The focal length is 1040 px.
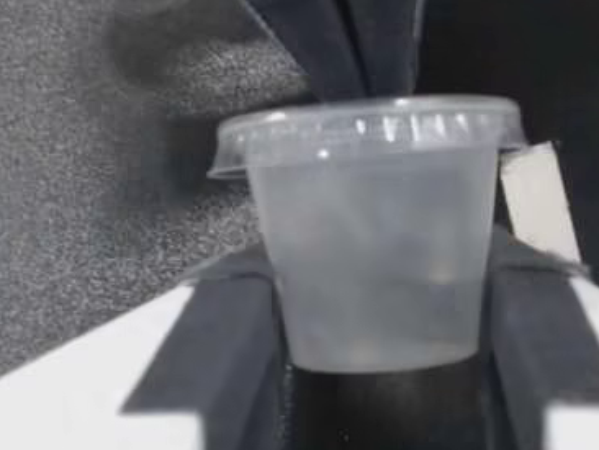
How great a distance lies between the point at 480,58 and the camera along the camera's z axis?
6.51 inches

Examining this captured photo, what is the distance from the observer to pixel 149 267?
172 mm

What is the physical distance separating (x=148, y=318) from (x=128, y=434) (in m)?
0.023

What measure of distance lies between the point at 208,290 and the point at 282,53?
8.5 centimetres

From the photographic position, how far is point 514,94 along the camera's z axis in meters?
0.161

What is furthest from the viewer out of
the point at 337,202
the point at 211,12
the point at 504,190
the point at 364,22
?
the point at 211,12

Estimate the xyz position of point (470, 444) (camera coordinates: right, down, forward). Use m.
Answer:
(0.024, 0.031, 0.145)

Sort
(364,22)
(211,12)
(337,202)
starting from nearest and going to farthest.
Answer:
(337,202), (364,22), (211,12)

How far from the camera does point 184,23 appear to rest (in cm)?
18.7

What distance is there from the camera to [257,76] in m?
0.178

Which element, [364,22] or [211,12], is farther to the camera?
[211,12]

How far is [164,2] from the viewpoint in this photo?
19.0cm

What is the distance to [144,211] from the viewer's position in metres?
0.176

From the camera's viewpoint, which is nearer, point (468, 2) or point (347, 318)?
point (347, 318)

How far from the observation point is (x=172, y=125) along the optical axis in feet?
0.592

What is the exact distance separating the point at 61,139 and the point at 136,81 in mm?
17

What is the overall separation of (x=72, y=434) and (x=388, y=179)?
4.2 cm

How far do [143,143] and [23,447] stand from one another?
11.5 centimetres

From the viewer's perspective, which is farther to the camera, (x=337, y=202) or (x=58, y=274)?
(x=58, y=274)

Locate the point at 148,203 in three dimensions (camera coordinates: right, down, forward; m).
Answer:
(-0.025, -0.004, 0.177)

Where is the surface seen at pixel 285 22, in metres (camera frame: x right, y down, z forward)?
(-0.002, -0.025, 0.131)

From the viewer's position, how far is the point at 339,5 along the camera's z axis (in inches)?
5.16
